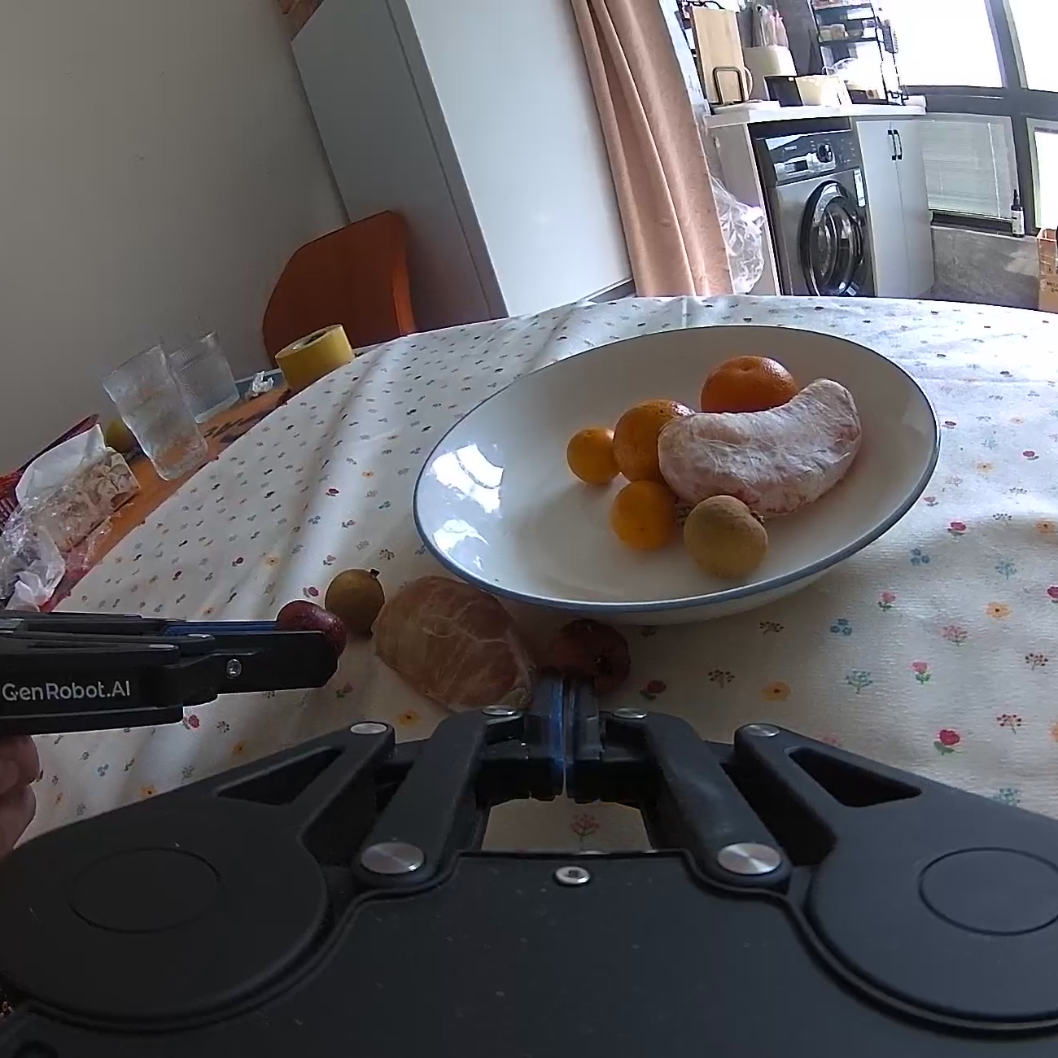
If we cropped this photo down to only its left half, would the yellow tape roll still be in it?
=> yes
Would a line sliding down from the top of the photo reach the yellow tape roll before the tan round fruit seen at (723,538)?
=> yes
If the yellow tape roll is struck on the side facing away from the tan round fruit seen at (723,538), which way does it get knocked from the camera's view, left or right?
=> right
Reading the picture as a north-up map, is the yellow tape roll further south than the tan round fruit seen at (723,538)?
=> no
